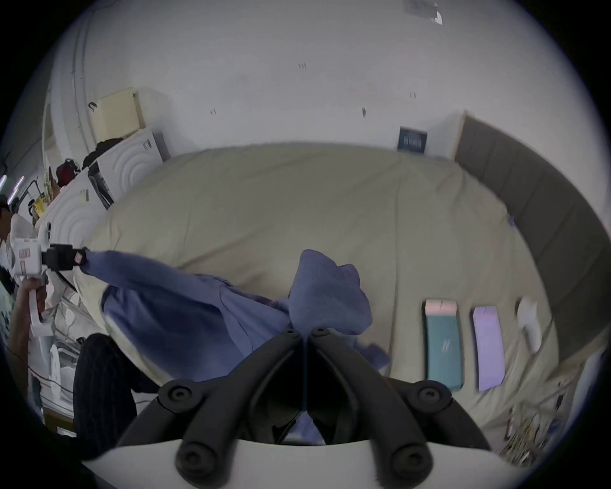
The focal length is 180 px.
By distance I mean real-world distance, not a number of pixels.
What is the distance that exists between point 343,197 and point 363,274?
0.810ft

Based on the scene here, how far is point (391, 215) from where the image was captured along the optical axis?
0.420m

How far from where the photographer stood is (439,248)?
0.341 m

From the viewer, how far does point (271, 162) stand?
700mm

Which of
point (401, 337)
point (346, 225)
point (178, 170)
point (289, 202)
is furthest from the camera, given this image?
point (178, 170)

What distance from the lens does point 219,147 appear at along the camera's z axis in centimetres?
110.6

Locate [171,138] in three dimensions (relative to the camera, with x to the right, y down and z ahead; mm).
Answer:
(-1160, -916, 1105)

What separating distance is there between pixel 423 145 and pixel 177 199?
4.318 ft

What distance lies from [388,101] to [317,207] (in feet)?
2.838

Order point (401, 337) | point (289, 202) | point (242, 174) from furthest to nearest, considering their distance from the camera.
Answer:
point (242, 174), point (289, 202), point (401, 337)

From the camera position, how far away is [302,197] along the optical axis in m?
0.488

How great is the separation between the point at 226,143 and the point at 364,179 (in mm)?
1083

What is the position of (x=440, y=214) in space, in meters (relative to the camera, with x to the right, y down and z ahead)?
(0.379, -0.084, 0.413)

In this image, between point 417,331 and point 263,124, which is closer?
point 417,331

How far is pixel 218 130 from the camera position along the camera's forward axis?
3.381ft

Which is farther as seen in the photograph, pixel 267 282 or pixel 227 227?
pixel 227 227

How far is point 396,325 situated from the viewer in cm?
25.1

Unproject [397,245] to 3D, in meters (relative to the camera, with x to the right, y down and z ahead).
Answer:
(0.197, 0.002, 0.357)

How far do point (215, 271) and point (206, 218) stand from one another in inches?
7.82

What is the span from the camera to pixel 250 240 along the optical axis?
38.6 centimetres

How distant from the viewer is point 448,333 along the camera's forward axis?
0.218m

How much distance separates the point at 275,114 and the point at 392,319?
1174 millimetres

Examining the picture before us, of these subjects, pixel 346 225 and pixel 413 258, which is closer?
pixel 413 258
